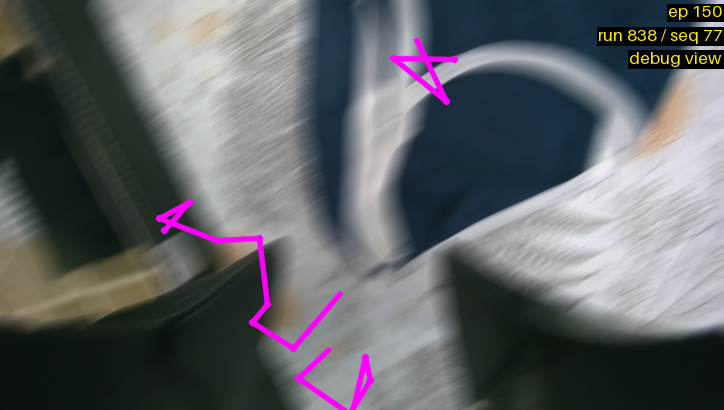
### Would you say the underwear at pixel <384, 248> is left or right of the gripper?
right

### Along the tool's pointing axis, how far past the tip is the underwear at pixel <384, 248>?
about 2.5 centimeters

